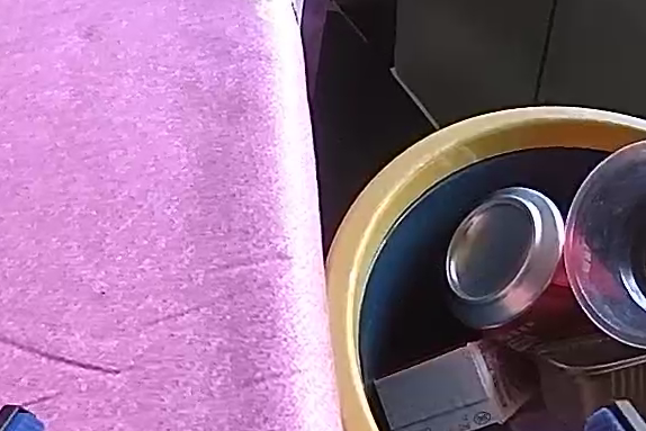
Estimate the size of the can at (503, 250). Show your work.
True span ≈ 6.8 cm
Edge pixels: (489, 196), (530, 349)
Span in the image = √((530 − 489)² + (349 − 196)²) = 158 px
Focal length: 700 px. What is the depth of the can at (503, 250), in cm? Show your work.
Depth = focal length × true span / span in the image = 700 × 6.8 / 158 = 30.1 cm
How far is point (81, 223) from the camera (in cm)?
20.7
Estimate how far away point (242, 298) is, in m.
0.186
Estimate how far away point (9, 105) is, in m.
0.249
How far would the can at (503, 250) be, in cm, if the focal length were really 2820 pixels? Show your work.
Depth = focal length × true span / span in the image = 2820 × 6.8 / 158 = 121.4 cm
